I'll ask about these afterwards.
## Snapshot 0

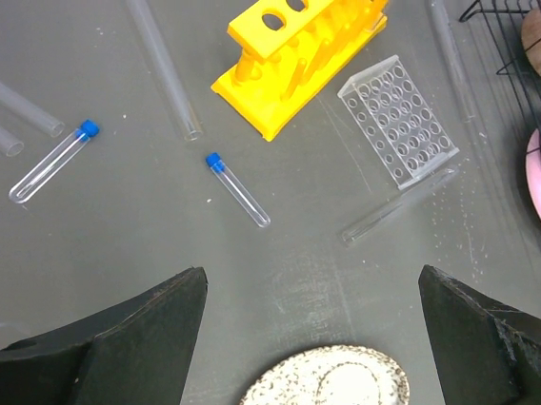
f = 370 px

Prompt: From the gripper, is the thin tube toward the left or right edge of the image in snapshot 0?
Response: Left.

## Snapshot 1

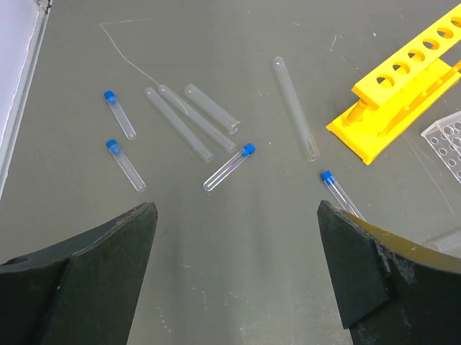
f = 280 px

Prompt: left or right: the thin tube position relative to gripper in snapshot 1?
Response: Left.

